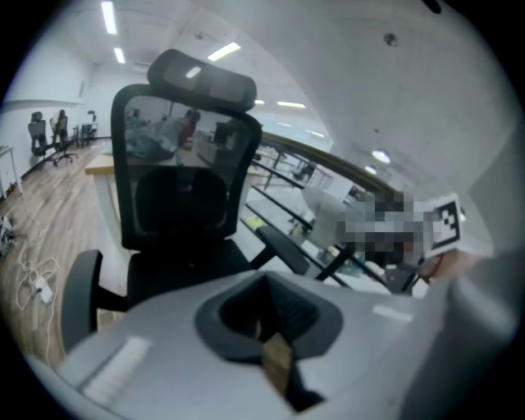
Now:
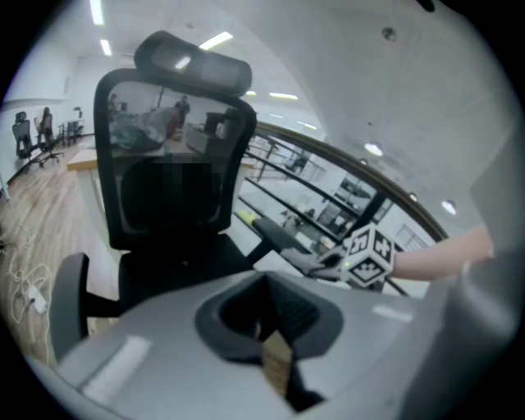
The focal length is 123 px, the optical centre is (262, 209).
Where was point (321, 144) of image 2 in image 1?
[325, 154]
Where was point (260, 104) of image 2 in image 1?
[269, 113]
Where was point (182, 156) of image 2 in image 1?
[193, 166]
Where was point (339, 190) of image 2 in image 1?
[347, 198]
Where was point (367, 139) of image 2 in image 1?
[374, 146]
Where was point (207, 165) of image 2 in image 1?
[215, 174]
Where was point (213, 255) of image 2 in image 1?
[218, 259]
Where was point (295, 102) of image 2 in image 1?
[303, 111]
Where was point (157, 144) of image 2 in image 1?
[169, 154]
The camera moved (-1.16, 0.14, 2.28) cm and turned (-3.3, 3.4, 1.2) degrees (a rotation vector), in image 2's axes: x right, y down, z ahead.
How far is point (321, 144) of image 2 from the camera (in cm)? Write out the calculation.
Match in image 1: (325, 154)
Lens distortion: too large to triangulate
Depth by eye ≈ 53.5 cm
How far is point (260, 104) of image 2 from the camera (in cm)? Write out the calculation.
Match in image 1: (269, 113)
Lens distortion: too large to triangulate
Depth by eye ≈ 426.3 cm
